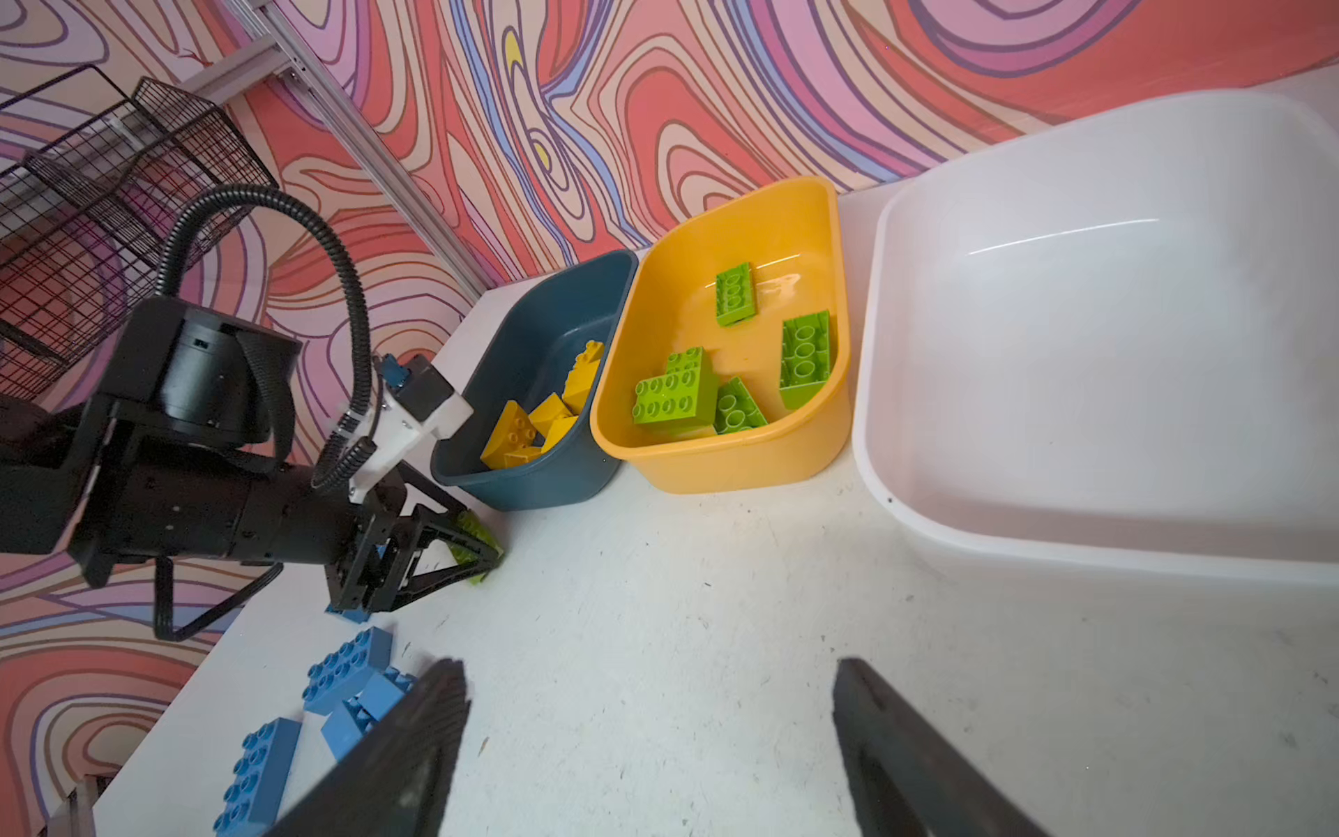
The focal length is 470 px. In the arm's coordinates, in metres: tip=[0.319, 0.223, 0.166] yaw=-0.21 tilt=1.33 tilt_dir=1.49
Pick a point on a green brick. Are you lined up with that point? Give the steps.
Green brick: at (676, 396)
Going straight down, the gripper lands at: (823, 821)
Gap right in the image ≈ -0.027 m
Gap up in the image ≈ 0.211 m
Image right, in the arm's axes = (cos(yaw), sin(yaw)) = (cos(-0.21), sin(-0.21)) = (0.978, -0.208)
Image up, in the arm's axes = (-sin(yaw), cos(yaw)) = (0.208, 0.978)
Move = gap right * image right + gap up * image up = -0.027 * (0.978, -0.208) + 0.211 * (0.208, 0.978) = (0.017, 0.212) m
Target = tip + move = (0.319, 0.223) + (0.017, 0.212) = (0.336, 0.435) m
Length of the move = sqrt(0.017^2 + 0.212^2) = 0.213 m
Lined up (within 0.02 m)? 0.213 >= 0.02, so no
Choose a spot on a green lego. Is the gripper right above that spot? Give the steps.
Green lego: at (806, 338)
Going straight down, the gripper lands at: (823, 821)
Gap right in the image ≈ 0.065 m, after correcting for the viewing angle (in raw pixels, the point is left of the landing spot)
Gap up in the image ≈ 0.231 m
Image right, in the arm's axes = (cos(yaw), sin(yaw)) = (cos(-0.21), sin(-0.21)) = (0.978, -0.208)
Image up, in the arm's axes = (-sin(yaw), cos(yaw)) = (0.208, 0.978)
Move = gap right * image right + gap up * image up = 0.065 * (0.978, -0.208) + 0.231 * (0.208, 0.978) = (0.112, 0.212) m
Target = tip + move = (0.319, 0.223) + (0.112, 0.212) = (0.431, 0.435) m
Length of the move = sqrt(0.112^2 + 0.212^2) = 0.240 m
Lined up (within 0.02 m)? 0.240 >= 0.02, so no
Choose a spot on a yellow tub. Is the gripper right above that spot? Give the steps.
Yellow tub: at (774, 228)
Going straight down, the gripper lands at: (823, 821)
Gap right in the image ≈ 0.077 m, after correcting for the viewing angle (in raw pixels, the point is left of the landing spot)
Gap up in the image ≈ 0.362 m
Image right, in the arm's axes = (cos(yaw), sin(yaw)) = (cos(-0.21), sin(-0.21)) = (0.978, -0.208)
Image up, in the arm's axes = (-sin(yaw), cos(yaw)) = (0.208, 0.978)
Move = gap right * image right + gap up * image up = 0.077 * (0.978, -0.208) + 0.362 * (0.208, 0.978) = (0.151, 0.338) m
Target = tip + move = (0.319, 0.223) + (0.151, 0.338) = (0.470, 0.561) m
Length of the move = sqrt(0.151^2 + 0.338^2) = 0.370 m
Lined up (within 0.02 m)? 0.370 >= 0.02, so no
